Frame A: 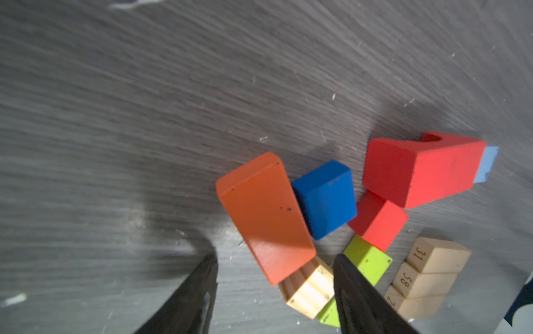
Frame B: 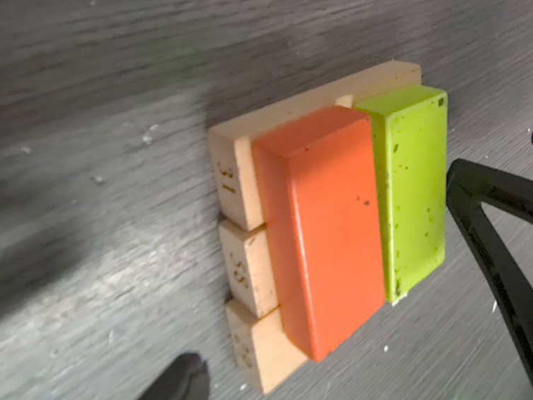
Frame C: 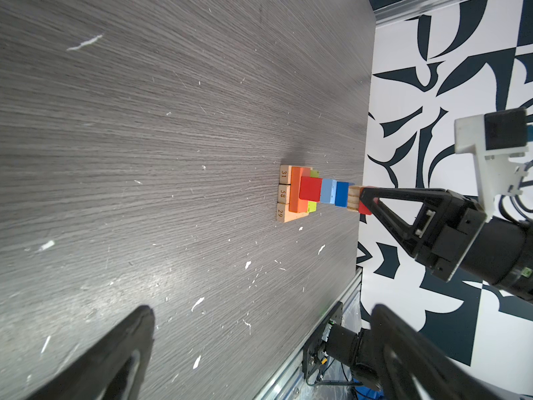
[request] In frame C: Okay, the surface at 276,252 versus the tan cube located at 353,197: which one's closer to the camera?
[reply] the tan cube located at 353,197
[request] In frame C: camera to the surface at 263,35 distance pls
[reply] 25.5 centimeters
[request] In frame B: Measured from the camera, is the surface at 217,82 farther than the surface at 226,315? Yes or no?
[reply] no
